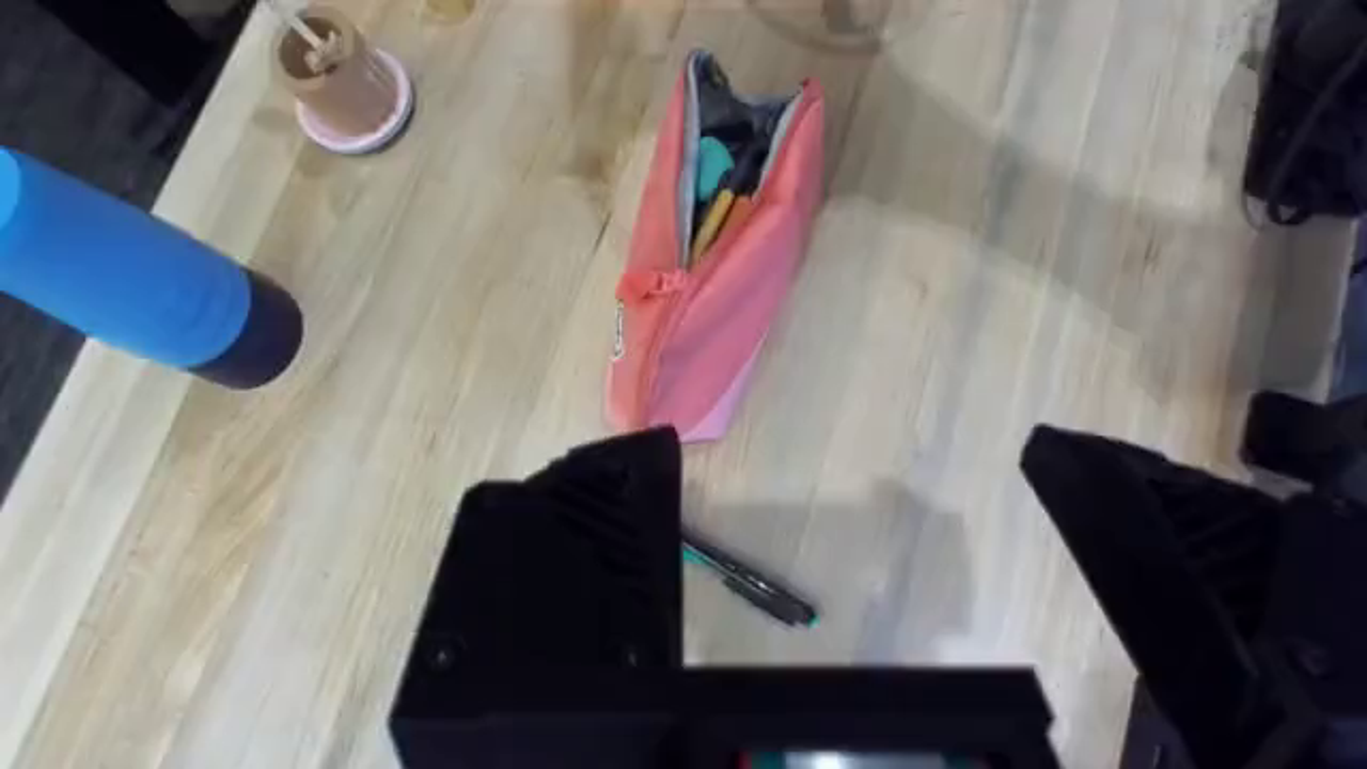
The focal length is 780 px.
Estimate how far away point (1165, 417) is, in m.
0.460
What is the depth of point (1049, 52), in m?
0.520
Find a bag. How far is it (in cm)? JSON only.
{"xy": [699, 302], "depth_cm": 40.1}
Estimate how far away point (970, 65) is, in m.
0.523
